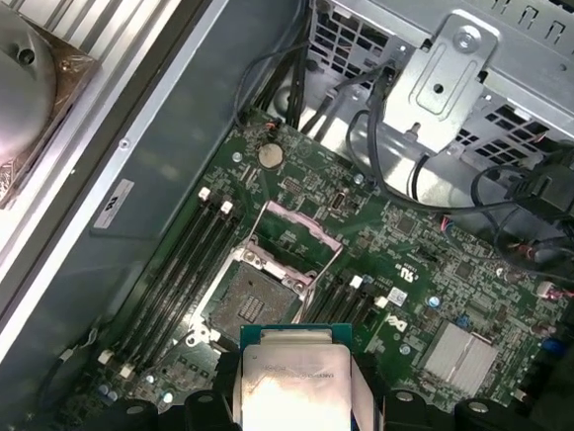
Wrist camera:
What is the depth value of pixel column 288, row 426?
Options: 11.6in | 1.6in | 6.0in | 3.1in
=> 6.0in
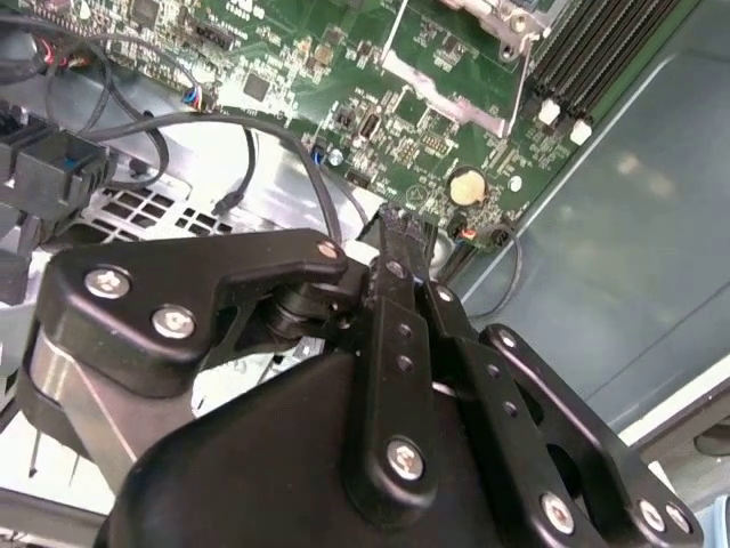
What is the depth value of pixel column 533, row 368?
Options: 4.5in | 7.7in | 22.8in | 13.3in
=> 4.5in
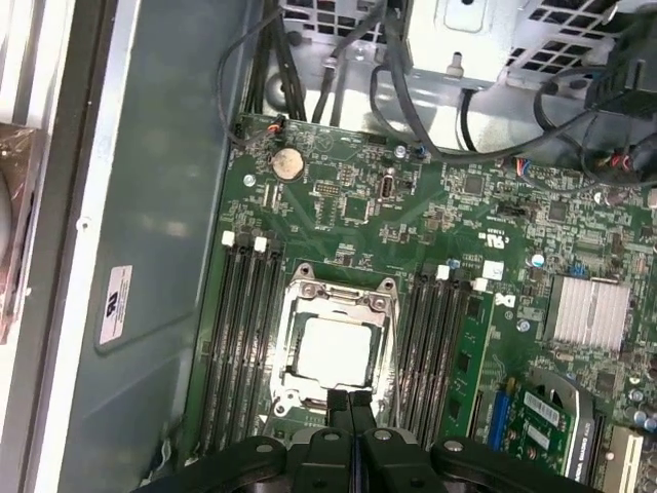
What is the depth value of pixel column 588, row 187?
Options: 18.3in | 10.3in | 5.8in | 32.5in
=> 10.3in
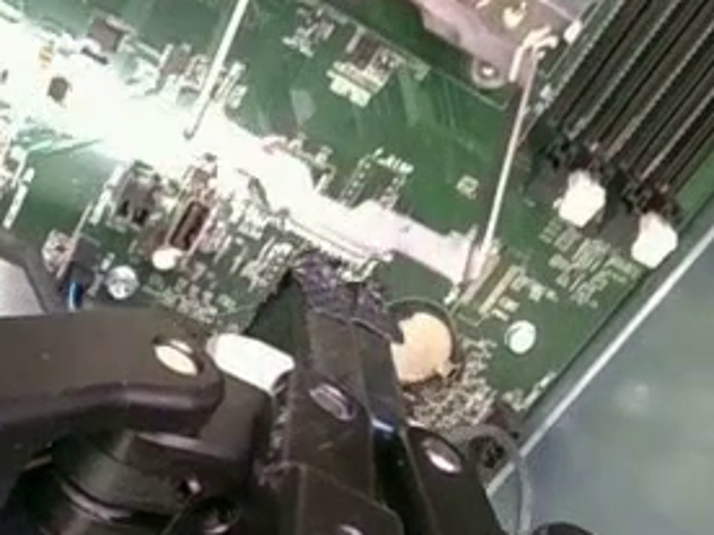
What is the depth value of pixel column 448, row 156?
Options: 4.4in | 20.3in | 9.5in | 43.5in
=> 9.5in
